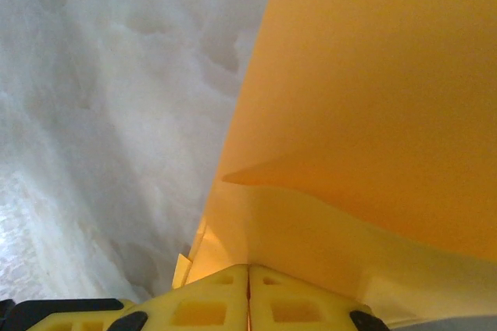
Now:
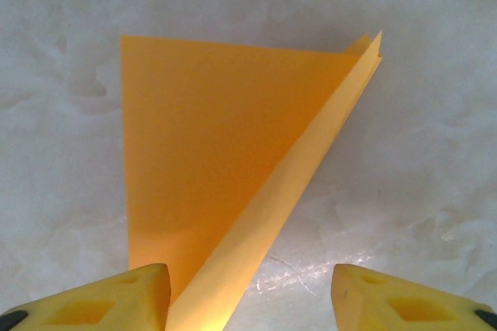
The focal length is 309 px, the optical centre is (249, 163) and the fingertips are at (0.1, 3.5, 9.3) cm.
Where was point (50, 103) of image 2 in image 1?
[180, 49]
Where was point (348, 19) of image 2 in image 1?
out of view
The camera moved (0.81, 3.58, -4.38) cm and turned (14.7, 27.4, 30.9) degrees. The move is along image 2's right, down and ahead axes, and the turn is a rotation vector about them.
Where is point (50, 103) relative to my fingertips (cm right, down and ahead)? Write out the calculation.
Same point in image 1: (180, 49)
Lens distortion: small
Corrected for the turn = (180, 49) rotated by (-14.7, -27.4, -30.9) degrees = (-40, 220)
Disparity in y = 220 - 103 = 117 px
Pixels from centre = 220 - 163 = 57 px
Depth = (focal length * move down - pixels from centre * move ahead) / disparity = (309 * 3.58 - 57 * (-4.38)) / 117 = (1106.22 - (-249.66)) / 117 = 1355.88 / 117 = 11.6 cm
Right of the camera = (x - centre x) * depth / focal length = (50 - 249) * 11.6 / 309 = -7.5 cm
Down from the camera = (y - centre y) * depth / focal length = (103 - 163) * 11.6 / 309 = -2.3 cm
Offset = (right, down, depth) - fingertips = (-7.5, -2.3, 11.6) - (0.1, 3.5, 9.3) = (-7.6, -5.8, 2.3) cm
Between the fingers? no
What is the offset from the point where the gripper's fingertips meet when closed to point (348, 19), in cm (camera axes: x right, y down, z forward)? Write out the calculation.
Same point in image 1: out of view, so can't triangulate
Estimated depth: about 10.4 cm
Right of the camera = (x - centre x) * depth / focal length = (348 - 249) * 10.4 / 309 = 3.3 cm
Down from the camera = (y - centre y) * depth / focal length = (19 - 163) * 10.4 / 309 = -4.8 cm
Offset = (right, down, depth) - fingertips = (3.3, -4.8, 10.4) - (0.1, 3.5, 9.3) = (3.2, -8.3, 1.1) cm
Between the fingers? no
